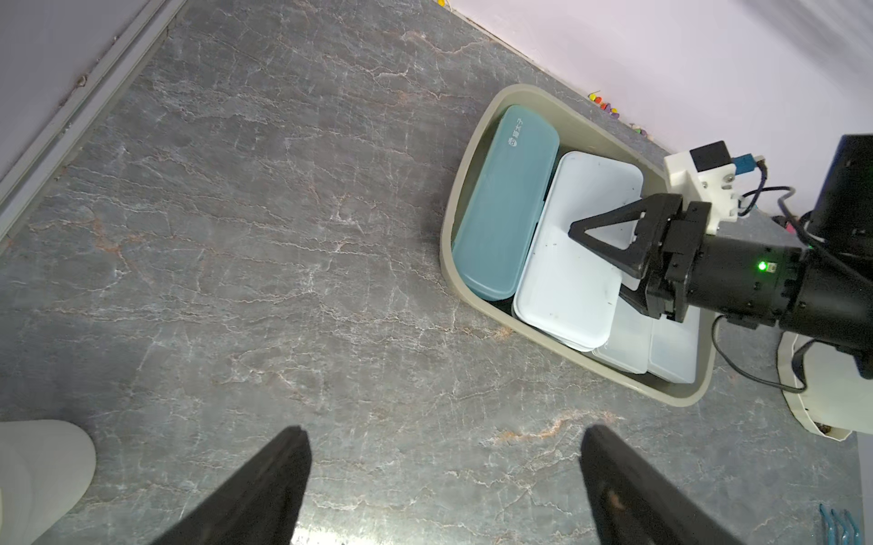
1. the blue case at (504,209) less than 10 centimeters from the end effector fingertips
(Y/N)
N
